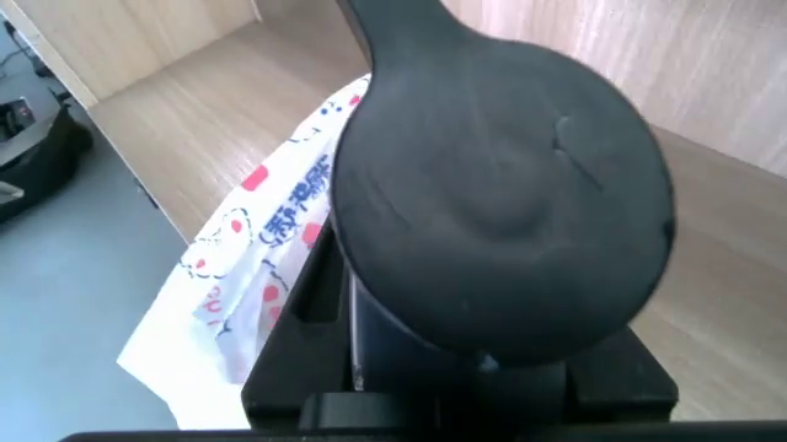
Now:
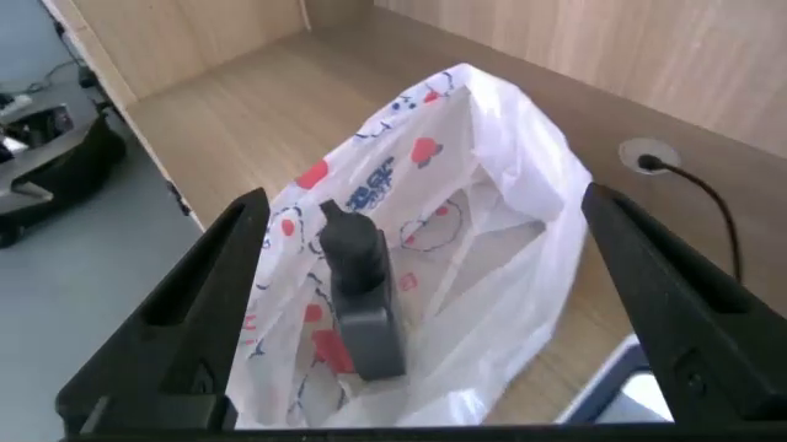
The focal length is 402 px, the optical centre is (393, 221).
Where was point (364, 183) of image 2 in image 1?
[303, 180]
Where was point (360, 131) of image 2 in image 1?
[293, 136]
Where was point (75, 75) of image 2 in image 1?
[30, 64]
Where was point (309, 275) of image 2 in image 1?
[263, 262]
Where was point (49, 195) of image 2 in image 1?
[20, 192]
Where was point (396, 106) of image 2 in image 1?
[324, 111]
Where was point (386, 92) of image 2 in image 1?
[333, 83]
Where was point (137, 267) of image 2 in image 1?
[118, 256]
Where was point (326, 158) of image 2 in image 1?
[265, 163]
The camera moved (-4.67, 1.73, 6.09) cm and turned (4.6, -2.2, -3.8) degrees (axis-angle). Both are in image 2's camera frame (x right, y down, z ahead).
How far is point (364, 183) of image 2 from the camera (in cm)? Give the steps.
Match in image 1: (303, 180)
Lens distortion: small
With the camera's turn undone = (303, 180) rotated by (-4.6, 2.2, 3.8) degrees = (321, 207)
Disparity in x = 321 - 364 = -43 px
Pixels from centre = 321 - 393 = -72 px
Depth = (focal length * move right - pixels from centre * move ahead) / disparity = (402 * (-4.67) - (-72) * 6.09) / (-43) = (-1877.34 - (-438.48)) / (-43) = -1438.86 / (-43) = 33.5 cm
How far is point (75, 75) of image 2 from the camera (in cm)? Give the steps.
Match in image 1: (30, 64)
Lens distortion: small
With the camera's turn undone = (30, 64) rotated by (-4.6, 2.2, 3.8) degrees = (76, 83)
Disparity in y = 83 - 75 = 8 px, too small to triangulate
Estimated depth ~ 202.6 cm
